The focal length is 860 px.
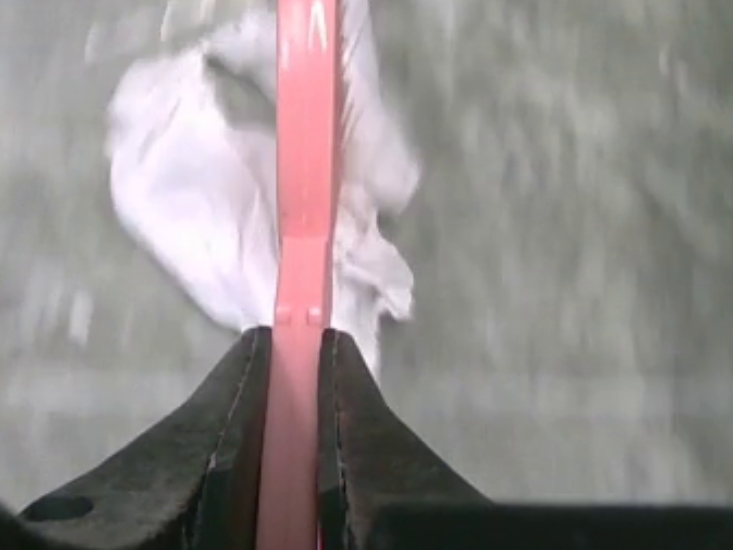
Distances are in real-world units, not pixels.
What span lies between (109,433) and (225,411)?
0.204 metres

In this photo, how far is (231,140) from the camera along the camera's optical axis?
0.278 metres

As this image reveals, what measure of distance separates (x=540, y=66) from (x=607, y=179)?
0.157 ft

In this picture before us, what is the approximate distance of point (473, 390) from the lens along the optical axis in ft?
1.024

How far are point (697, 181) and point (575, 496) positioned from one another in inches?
4.93

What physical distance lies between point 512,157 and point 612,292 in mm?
62

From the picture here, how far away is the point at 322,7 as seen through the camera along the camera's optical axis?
13.7cm

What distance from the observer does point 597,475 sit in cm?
32.3

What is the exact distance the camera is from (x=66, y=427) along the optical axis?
0.289 metres

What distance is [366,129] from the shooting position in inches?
11.41

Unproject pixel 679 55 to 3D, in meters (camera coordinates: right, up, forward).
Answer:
(0.115, 0.081, 0.315)

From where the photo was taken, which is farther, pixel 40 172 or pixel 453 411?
pixel 453 411

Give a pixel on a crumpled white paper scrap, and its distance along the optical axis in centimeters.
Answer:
[185, 175], 28.0 centimeters

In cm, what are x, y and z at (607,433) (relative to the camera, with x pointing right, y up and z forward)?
(8.9, -5.9, 32.2)

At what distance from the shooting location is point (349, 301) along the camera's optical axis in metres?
0.291

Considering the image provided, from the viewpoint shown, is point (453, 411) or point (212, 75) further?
point (453, 411)

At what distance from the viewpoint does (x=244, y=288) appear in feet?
0.927
